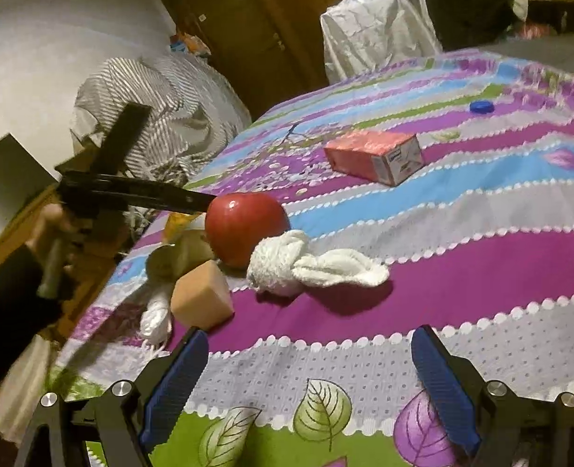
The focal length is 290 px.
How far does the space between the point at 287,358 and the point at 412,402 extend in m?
0.070

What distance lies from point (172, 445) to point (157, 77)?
1.846 m

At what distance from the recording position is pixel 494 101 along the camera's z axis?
0.320 meters

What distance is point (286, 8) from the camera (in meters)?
1.573

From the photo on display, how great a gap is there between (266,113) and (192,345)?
1167 mm

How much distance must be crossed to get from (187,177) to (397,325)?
134.6 cm

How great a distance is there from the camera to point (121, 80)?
4.067 ft

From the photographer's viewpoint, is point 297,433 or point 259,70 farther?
point 259,70

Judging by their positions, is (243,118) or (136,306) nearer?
(136,306)

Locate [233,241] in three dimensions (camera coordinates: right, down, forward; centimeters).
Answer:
(-4.4, 0.6, 23.4)

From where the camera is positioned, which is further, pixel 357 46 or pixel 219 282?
pixel 357 46

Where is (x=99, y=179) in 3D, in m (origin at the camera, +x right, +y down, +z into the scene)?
(-0.162, -0.049, 0.208)

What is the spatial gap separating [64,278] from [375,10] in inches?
64.72

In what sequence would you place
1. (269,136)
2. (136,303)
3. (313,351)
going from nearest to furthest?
1. (313,351)
2. (136,303)
3. (269,136)

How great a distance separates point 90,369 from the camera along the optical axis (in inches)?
9.00

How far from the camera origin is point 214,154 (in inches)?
62.23

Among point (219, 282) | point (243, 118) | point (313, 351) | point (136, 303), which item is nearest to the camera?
point (313, 351)

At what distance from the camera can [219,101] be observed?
190.1cm

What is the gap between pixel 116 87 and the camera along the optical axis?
1237mm

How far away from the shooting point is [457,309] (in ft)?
0.394

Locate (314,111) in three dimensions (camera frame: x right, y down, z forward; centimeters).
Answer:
(7.0, -32.8, 72.6)

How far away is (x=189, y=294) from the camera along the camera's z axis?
192 mm

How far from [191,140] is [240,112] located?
0.819 m
